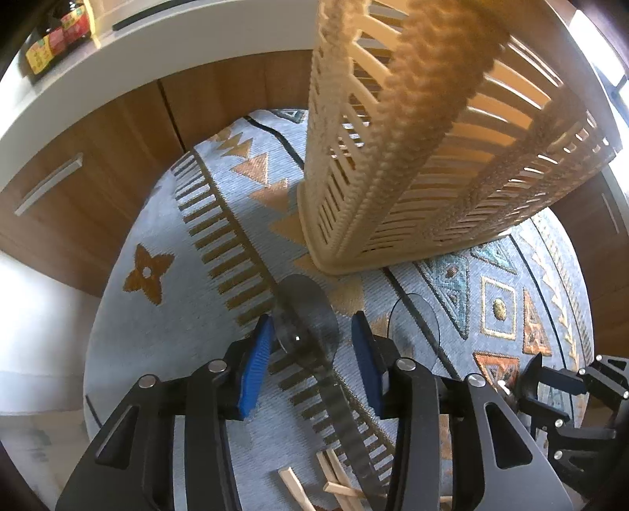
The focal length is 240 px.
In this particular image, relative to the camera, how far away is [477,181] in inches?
2.46

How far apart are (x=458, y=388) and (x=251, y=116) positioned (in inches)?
9.70

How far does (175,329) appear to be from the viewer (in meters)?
0.12

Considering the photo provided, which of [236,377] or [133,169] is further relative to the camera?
[133,169]

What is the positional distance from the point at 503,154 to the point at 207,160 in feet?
0.62

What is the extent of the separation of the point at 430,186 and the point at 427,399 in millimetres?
63

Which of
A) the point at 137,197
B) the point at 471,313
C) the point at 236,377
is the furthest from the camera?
the point at 137,197

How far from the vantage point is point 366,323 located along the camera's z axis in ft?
0.34

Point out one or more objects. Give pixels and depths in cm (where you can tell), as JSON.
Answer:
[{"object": "tan slotted basket", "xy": [424, 157], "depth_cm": 4.9}, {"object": "smoky clear plastic spoon", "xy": [302, 318]}]

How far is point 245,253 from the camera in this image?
0.14 metres

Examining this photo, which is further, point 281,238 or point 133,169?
point 133,169

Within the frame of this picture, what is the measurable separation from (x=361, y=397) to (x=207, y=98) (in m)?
0.26

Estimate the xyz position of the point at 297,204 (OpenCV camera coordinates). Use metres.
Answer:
(-0.011, -0.035, 0.151)

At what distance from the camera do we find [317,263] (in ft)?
0.45

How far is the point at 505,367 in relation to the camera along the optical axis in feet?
0.43

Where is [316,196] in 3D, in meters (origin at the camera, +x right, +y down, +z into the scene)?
(0.001, -0.030, 0.111)

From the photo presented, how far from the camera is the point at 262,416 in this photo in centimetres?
11.0

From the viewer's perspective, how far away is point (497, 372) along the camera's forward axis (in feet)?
0.42
